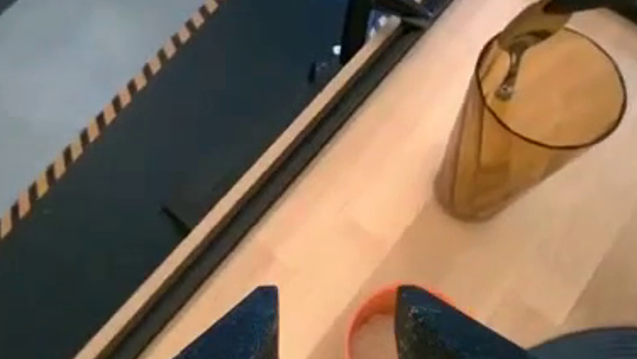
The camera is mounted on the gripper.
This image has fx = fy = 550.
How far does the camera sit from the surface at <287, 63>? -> 144.9 centimeters or so.
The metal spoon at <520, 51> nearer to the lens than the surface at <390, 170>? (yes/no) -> Yes.
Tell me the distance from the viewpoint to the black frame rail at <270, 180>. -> 46.1 centimeters from the camera.
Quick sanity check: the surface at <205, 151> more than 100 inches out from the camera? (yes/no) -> No.
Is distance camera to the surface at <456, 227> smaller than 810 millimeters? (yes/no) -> Yes.
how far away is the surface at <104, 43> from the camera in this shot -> It's roughly 150.8 centimeters from the lens.
